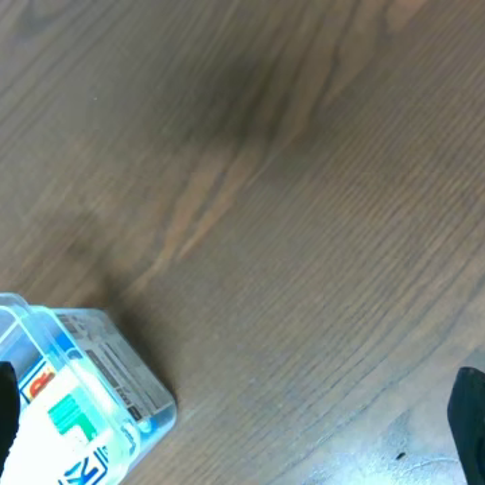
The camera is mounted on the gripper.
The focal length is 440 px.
Operator: In the gripper frame, what is the left/right and up/down move toward the container at pixel x=97, y=404? Measure in millimetres. Digits only. Positive means left and up.
Robot: [86, -137]
Operator: fingertips to the container at pixel x=97, y=404, forward component along the tool axis only? Measure in millimetres. Digits only.
Robot: 135
